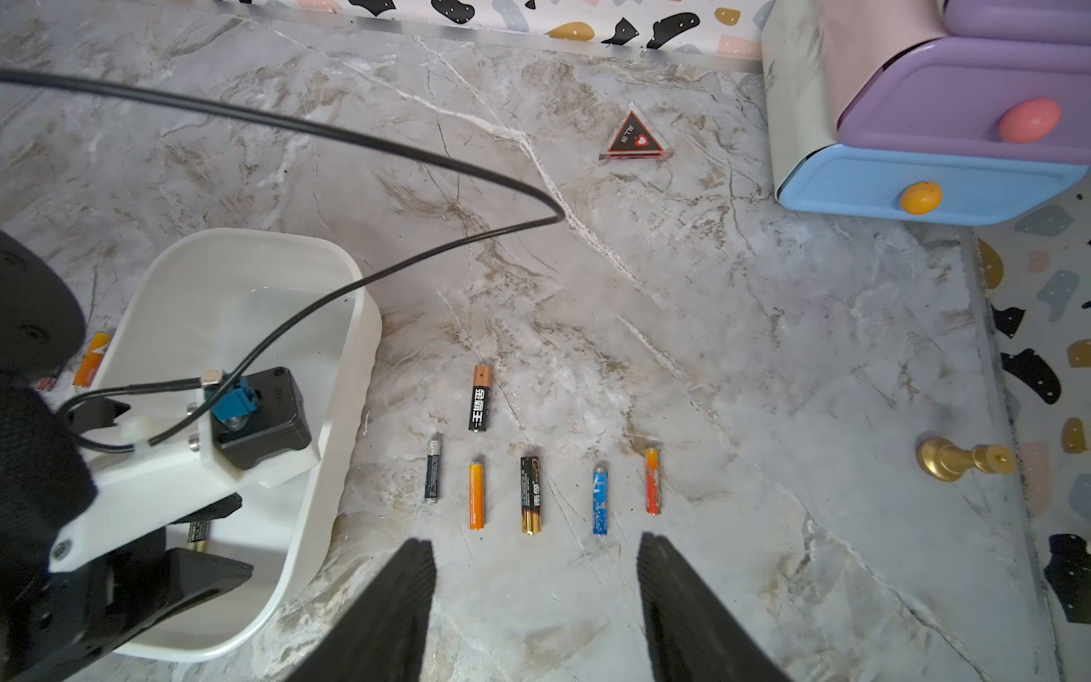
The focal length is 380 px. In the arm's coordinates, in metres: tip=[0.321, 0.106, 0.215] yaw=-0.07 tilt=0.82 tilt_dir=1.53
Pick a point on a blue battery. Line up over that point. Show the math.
Blue battery: at (600, 472)
Going straight down, the gripper lands at: (547, 513)
Gap right in the picture ~ 0.039 m
Gap up in the picture ~ 0.027 m
Picture right, in the arm's axes = (cos(yaw), sin(yaw)) = (cos(-0.07), sin(-0.07)) = (0.998, -0.070)
Picture up, in the arm's axes = (-sin(yaw), cos(yaw)) = (0.070, 0.998)
Move = gap right * picture right + gap up * picture up = 0.039 * (0.998, -0.070) + 0.027 * (0.070, 0.998) = (0.041, 0.024) m
New position = tip + move = (0.321, 0.106) + (0.041, 0.024) = (0.362, 0.130) m
Distance to move = sqrt(0.041**2 + 0.024**2) = 0.048 m
Lined up before the move (within 0.02 m)? 0.048 >= 0.02, so no
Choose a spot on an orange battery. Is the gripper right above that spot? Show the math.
Orange battery: at (649, 453)
Going straight down, the gripper lands at: (547, 513)
Gap right in the picture ~ 0.077 m
Gap up in the picture ~ 0.041 m
Picture right, in the arm's axes = (cos(yaw), sin(yaw)) = (cos(-0.07), sin(-0.07)) = (0.998, -0.070)
Picture up, in the arm's axes = (-sin(yaw), cos(yaw)) = (0.070, 0.998)
Move = gap right * picture right + gap up * picture up = 0.077 * (0.998, -0.070) + 0.041 * (0.070, 0.998) = (0.080, 0.036) m
New position = tip + move = (0.321, 0.106) + (0.080, 0.036) = (0.401, 0.142) m
Distance to move = sqrt(0.080**2 + 0.036**2) = 0.088 m
Lined up (within 0.02 m)? 0.088 >= 0.02, so no
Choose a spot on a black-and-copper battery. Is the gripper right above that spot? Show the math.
Black-and-copper battery: at (528, 462)
Going straight down, the gripper lands at: (547, 513)
Gap right in the picture ~ -0.013 m
Gap up in the picture ~ 0.032 m
Picture right, in the arm's axes = (cos(yaw), sin(yaw)) = (cos(-0.07), sin(-0.07)) = (0.998, -0.070)
Picture up, in the arm's axes = (-sin(yaw), cos(yaw)) = (0.070, 0.998)
Move = gap right * picture right + gap up * picture up = -0.013 * (0.998, -0.070) + 0.032 * (0.070, 0.998) = (-0.011, 0.033) m
New position = tip + move = (0.321, 0.106) + (-0.011, 0.033) = (0.310, 0.139) m
Distance to move = sqrt((-0.011)**2 + 0.033**2) = 0.035 m
Lined up (within 0.02 m)? 0.035 >= 0.02, so no
